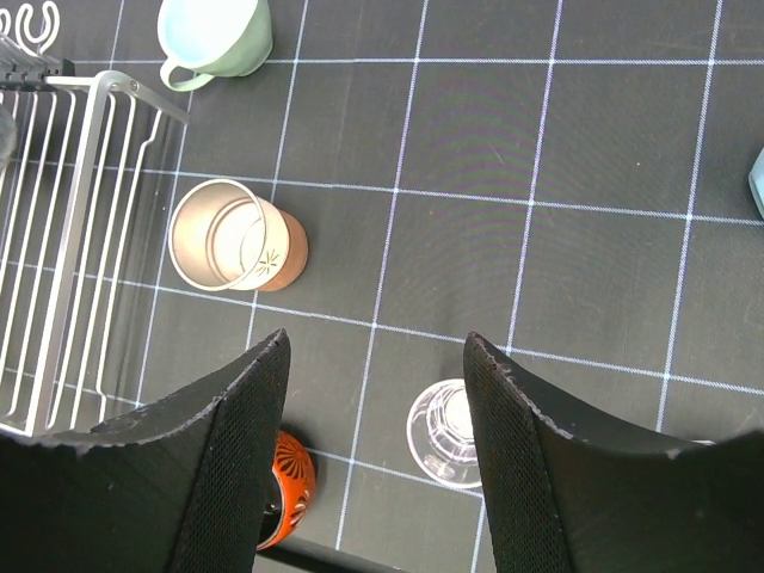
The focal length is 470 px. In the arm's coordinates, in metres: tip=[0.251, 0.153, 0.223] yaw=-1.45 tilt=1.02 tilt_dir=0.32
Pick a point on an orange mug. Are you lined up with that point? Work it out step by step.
Orange mug: pixel (290, 488)
Where the gripper would land if lowered straight down: (464, 341)
Gap right in the image ≈ -0.114 m
Gap up in the image ≈ -0.104 m
Image right, in the arm's axes = (cos(yaw), sin(yaw)) = (cos(-1.45), sin(-1.45)) = (0.121, -0.993)
Image up, in the arm's axes = (-sin(yaw), cos(yaw)) = (0.993, 0.121)
Move = gap right × image right + gap up × image up = -0.114 × (0.121, -0.993) + (-0.104) × (0.993, 0.121) = (-0.117, 0.101) m
New position = tip + move = (0.251, 0.153) + (-0.117, 0.101) = (0.134, 0.254) m
Length of the move = √((-0.117)² + 0.101²) = 0.155 m
Lined up (within 0.02 m)? 0.155 ≥ 0.02, so no
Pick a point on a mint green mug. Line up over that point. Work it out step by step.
Mint green mug: pixel (216, 29)
Where the gripper would land if lowered straight down: (464, 341)
Gap right in the image ≈ -0.206 m
Gap up in the image ≈ 0.267 m
Image right, in the arm's axes = (cos(yaw), sin(yaw)) = (cos(-1.45), sin(-1.45)) = (0.121, -0.993)
Image up, in the arm's axes = (-sin(yaw), cos(yaw)) = (0.993, 0.121)
Move = gap right × image right + gap up × image up = -0.206 × (0.121, -0.993) + 0.267 × (0.993, 0.121) = (0.240, 0.237) m
New position = tip + move = (0.251, 0.153) + (0.240, 0.237) = (0.491, 0.390) m
Length of the move = √(0.240² + 0.237²) = 0.337 m
Lined up before moving (within 0.02 m)? 0.337 ≥ 0.02, so no
